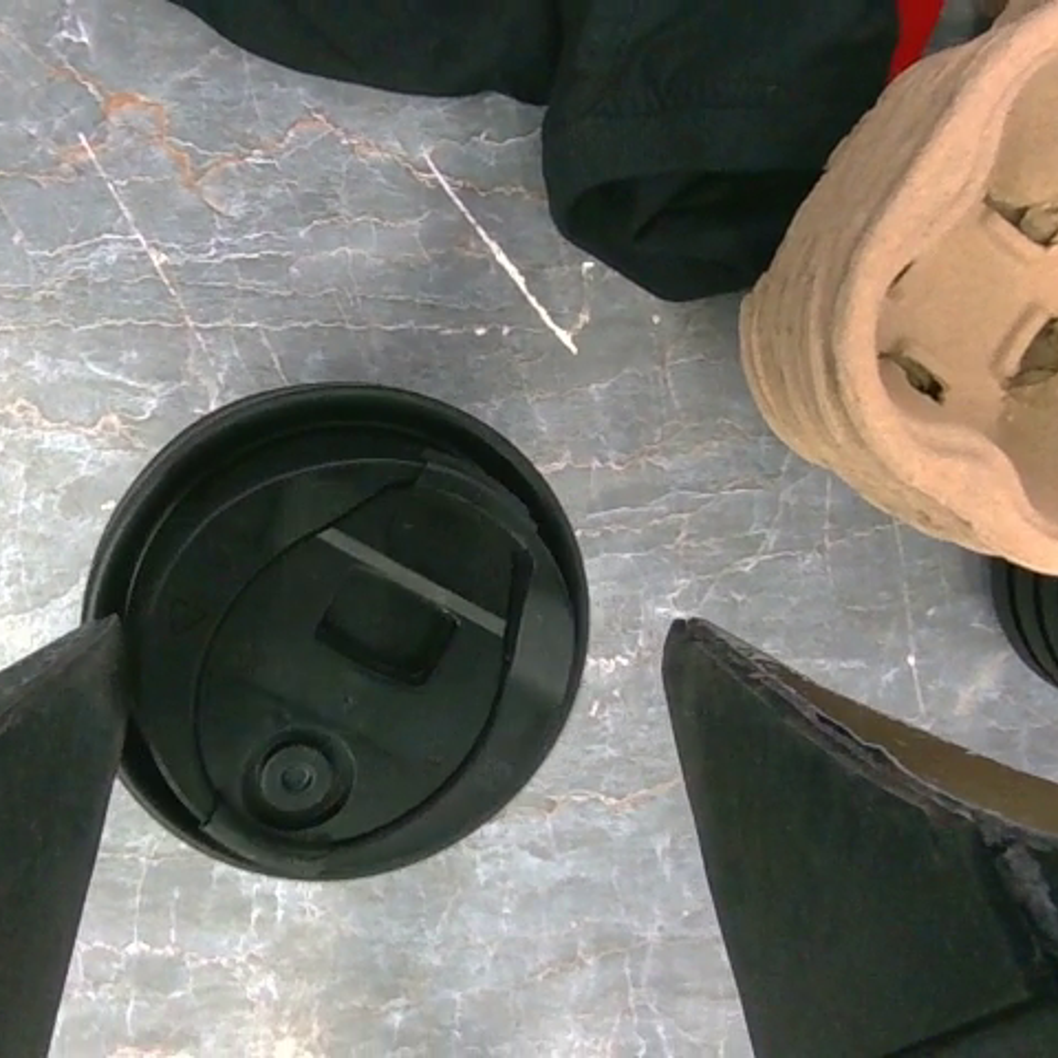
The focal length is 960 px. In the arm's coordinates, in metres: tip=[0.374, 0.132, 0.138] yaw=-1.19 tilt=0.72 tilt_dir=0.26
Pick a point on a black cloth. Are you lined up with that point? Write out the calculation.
Black cloth: at (704, 93)
Going straight down, the gripper lands at: (387, 619)
Offset right in the picture ≈ 0.078 m
Offset up in the picture ≈ 0.104 m
Picture right, in the arm's axes = (cos(yaw), sin(yaw)) = (cos(-1.19), sin(-1.19)) = (0.372, -0.928)
Picture up, in the arm's axes = (-sin(yaw), cos(yaw)) = (0.928, 0.372)
Move = offset right * picture right + offset up * picture up = 0.078 * (0.372, -0.928) + 0.104 * (0.928, 0.372) = (0.126, -0.034) m
New position = tip + move = (0.374, 0.132) + (0.126, -0.034) = (0.500, 0.098) m
Length of the move = sqrt(0.126^2 + (-0.034)^2) = 0.131 m
Lined up (within 0.02 m)? 0.131 >= 0.02, so no
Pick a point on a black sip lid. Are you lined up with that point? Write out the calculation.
Black sip lid: at (342, 567)
Going straight down, the gripper lands at: (387, 619)
Offset right in the picture ≈ -0.008 m
Offset up in the picture ≈ 0.010 m
Picture right, in the arm's axes = (cos(yaw), sin(yaw)) = (cos(-1.19), sin(-1.19)) = (0.372, -0.928)
Picture up, in the arm's axes = (-sin(yaw), cos(yaw)) = (0.928, 0.372)
Move = offset right * picture right + offset up * picture up = -0.008 * (0.372, -0.928) + 0.010 * (0.928, 0.372) = (0.006, 0.011) m
New position = tip + move = (0.374, 0.132) + (0.006, 0.011) = (0.380, 0.143) m
Length of the move = sqrt(0.006^2 + 0.011^2) = 0.013 m
Lined up (within 0.02 m)? 0.013 < 0.02, so yes
